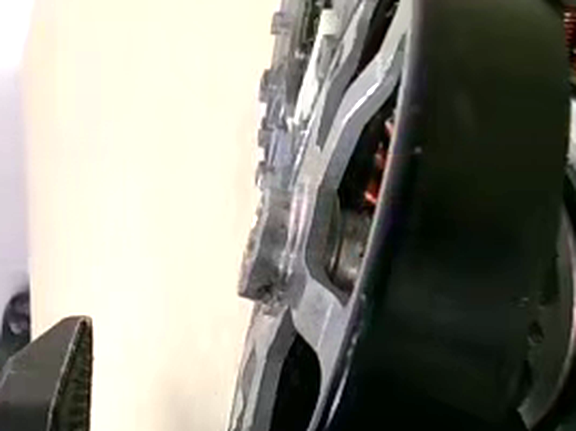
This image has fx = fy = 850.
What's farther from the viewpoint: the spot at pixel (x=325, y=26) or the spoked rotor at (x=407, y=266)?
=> the spot at pixel (x=325, y=26)
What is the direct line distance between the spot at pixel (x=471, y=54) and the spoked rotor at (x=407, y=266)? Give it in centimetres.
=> 1.9 cm
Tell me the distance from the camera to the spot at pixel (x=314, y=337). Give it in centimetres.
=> 8.4 cm
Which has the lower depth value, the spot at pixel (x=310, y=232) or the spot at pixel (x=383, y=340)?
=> the spot at pixel (x=383, y=340)
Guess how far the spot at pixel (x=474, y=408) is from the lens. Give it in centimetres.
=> 6.9 cm
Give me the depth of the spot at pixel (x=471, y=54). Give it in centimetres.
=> 7.1 cm
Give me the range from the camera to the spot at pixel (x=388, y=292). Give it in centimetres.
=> 6.5 cm
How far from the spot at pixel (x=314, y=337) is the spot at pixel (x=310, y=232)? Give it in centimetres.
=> 1.8 cm
